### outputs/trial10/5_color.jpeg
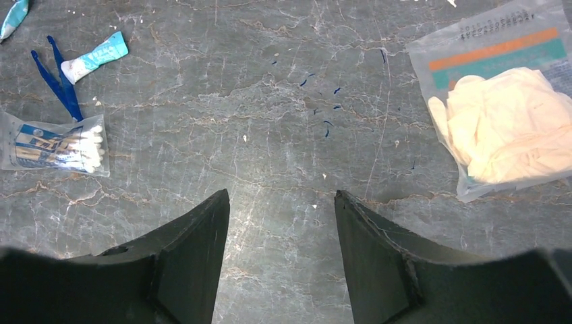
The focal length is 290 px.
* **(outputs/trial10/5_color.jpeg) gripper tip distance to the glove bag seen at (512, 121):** 16 centimeters
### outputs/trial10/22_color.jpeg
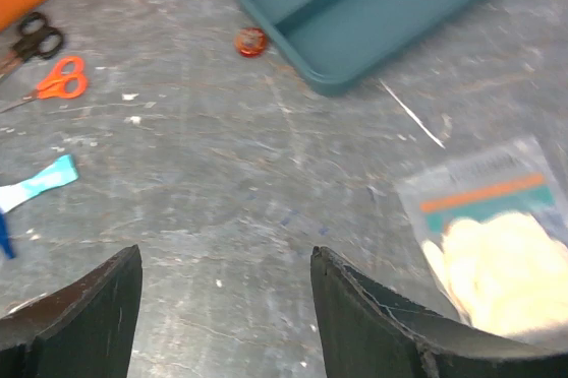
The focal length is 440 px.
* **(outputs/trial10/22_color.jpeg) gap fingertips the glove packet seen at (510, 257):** 22 centimeters
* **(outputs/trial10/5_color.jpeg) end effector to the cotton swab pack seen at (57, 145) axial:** 10 centimeters
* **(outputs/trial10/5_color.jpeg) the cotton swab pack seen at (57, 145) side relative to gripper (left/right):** Left
